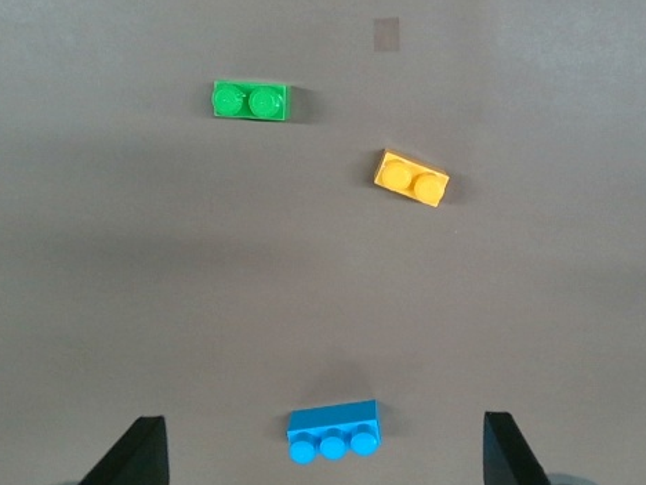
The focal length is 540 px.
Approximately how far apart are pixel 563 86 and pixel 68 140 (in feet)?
1.575

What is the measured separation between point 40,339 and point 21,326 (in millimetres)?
23

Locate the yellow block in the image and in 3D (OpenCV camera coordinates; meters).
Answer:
(412, 177), at (0.082, -0.059, 0.483)

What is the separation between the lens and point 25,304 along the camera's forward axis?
585mm

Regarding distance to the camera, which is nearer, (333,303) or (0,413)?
(333,303)

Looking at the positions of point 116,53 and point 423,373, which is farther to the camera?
point 423,373

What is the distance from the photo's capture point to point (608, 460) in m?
0.593

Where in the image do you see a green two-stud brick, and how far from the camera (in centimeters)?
(250, 100), 46.1 centimeters

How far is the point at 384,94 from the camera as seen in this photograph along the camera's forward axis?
500mm

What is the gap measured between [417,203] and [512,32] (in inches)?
7.20

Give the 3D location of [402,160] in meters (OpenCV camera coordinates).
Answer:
(0.073, -0.075, 0.485)

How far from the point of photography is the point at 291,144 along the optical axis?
519 millimetres

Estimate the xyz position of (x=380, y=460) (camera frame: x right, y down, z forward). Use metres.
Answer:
(0.066, 0.247, 0.612)

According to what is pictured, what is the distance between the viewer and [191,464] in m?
0.628

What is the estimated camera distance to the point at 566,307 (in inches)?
21.47

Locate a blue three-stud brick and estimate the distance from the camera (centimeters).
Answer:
(331, 433), 55.8 centimeters

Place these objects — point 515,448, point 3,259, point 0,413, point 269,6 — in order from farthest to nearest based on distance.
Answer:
point 0,413, point 3,259, point 269,6, point 515,448

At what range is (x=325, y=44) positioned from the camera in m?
0.491

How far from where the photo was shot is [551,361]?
56.4cm

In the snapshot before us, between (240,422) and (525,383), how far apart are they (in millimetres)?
316
